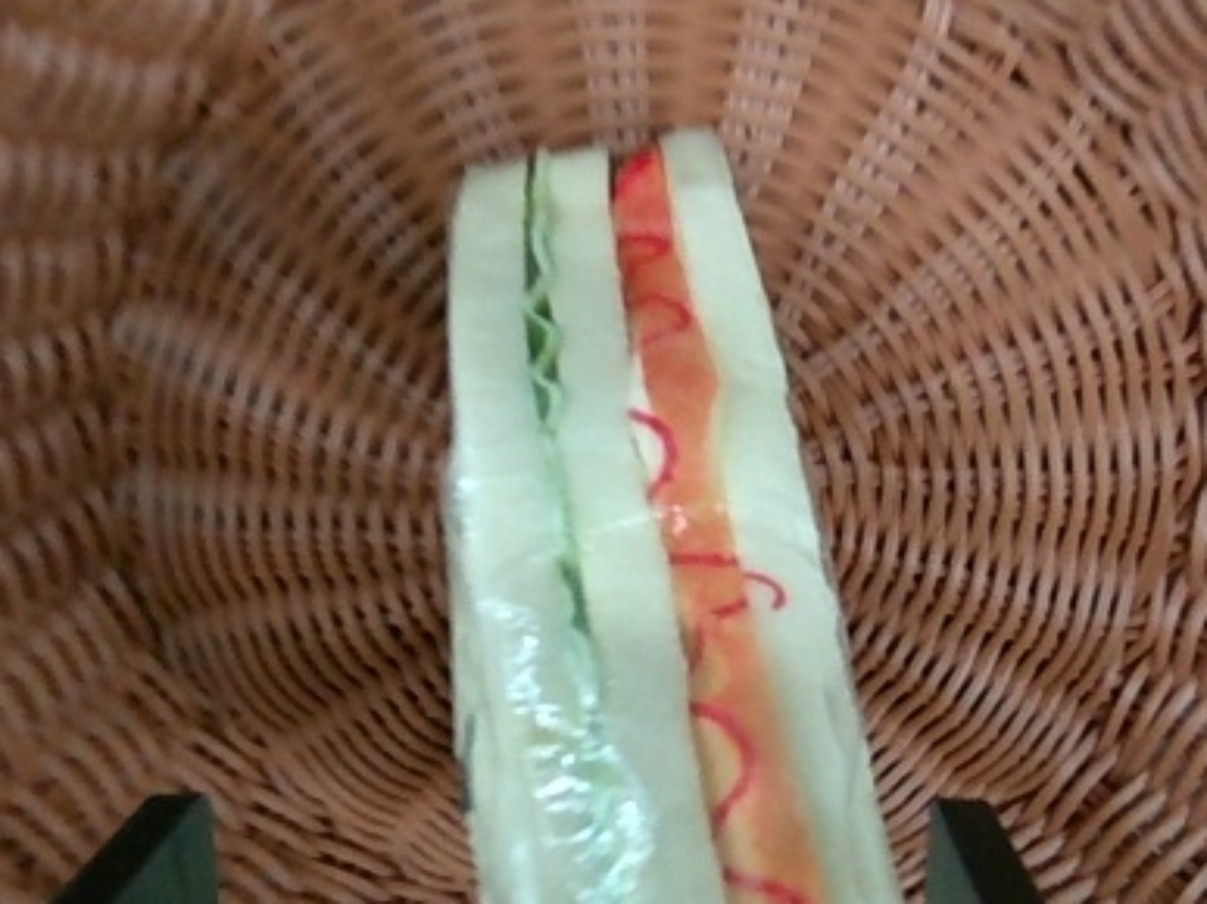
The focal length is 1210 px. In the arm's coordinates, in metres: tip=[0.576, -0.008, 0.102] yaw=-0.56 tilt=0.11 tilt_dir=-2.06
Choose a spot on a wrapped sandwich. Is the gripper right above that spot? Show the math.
Wrapped sandwich: pixel (637, 600)
Going straight down, the gripper lands at: (579, 817)
Gap right in the image: about 0.008 m
Gap up in the image: about 0.030 m
Image right, in the arm's axes = (cos(yaw), sin(yaw)) = (cos(-0.56), sin(-0.56)) = (0.847, -0.531)
Image up, in the arm's axes = (-sin(yaw), cos(yaw)) = (0.531, 0.847)
Move = gap right * image right + gap up * image up = 0.008 * (0.847, -0.531) + 0.030 * (0.531, 0.847) = (0.023, 0.021) m
Target = tip + move = (0.576, -0.008) + (0.023, 0.021) = (0.599, 0.013) m
Distance to move = sqrt(0.023^2 + 0.021^2) = 0.031 m
Lined up (within 0.02 m)? 0.031 >= 0.02, so no
